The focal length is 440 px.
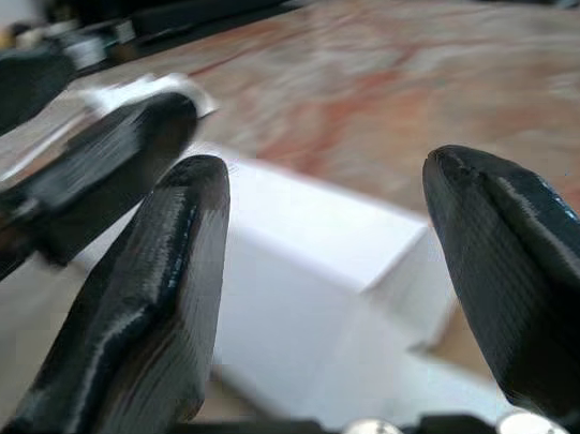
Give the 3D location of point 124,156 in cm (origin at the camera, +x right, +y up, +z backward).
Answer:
(-4.4, 1.6, -11.5)

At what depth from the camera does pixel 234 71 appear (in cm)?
54.9

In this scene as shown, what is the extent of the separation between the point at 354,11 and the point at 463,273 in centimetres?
83.9

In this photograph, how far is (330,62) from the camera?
1.740 feet

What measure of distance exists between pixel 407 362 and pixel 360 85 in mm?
346

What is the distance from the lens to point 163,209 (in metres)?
0.068

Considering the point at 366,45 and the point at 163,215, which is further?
the point at 366,45

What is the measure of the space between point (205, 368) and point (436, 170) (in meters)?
0.060

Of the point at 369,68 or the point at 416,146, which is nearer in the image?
the point at 416,146

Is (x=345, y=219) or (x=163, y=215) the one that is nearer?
(x=163, y=215)

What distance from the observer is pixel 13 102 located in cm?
16.9

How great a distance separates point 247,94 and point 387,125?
0.173 meters

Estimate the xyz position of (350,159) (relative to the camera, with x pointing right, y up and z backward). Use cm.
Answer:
(4.6, 4.4, -33.3)

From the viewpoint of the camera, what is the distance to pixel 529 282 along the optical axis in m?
0.062

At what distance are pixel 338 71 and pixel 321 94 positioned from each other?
0.076 metres

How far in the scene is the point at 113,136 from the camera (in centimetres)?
11.5

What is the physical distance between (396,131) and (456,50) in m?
0.230

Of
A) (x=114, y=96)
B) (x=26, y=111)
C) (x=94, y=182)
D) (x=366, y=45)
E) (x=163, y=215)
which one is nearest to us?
(x=163, y=215)

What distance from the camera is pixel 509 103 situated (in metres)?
0.386

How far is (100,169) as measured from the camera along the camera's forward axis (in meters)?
0.111

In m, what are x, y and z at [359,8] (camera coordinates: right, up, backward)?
(0.133, 0.402, -0.826)

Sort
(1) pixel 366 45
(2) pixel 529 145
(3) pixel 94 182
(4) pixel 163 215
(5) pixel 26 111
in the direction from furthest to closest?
(1) pixel 366 45
(2) pixel 529 145
(5) pixel 26 111
(3) pixel 94 182
(4) pixel 163 215

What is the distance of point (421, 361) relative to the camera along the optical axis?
0.576ft
